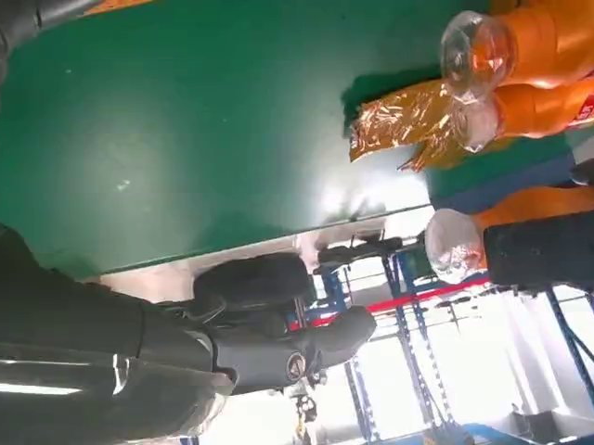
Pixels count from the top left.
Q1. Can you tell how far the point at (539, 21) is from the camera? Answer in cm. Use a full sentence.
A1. The distance from the camera to the point at (539, 21) comes out to 27.5 cm.

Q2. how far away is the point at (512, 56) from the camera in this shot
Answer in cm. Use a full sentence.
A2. The distance from the camera to the point at (512, 56) comes out to 27.8 cm.

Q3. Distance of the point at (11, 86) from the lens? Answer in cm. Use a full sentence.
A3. The point at (11, 86) lies at roughly 25.4 cm from the camera.

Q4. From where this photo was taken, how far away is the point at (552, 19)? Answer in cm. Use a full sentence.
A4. The camera is separated from the point at (552, 19) by 27.5 cm.

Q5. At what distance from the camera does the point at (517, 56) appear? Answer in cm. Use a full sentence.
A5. The point at (517, 56) has a depth from the camera of 27.9 cm.

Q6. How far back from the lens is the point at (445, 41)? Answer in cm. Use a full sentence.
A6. The distance from the camera to the point at (445, 41) is 30.5 cm.

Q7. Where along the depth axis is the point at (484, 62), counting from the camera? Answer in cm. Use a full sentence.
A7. The distance from the camera to the point at (484, 62) is 28.1 cm.

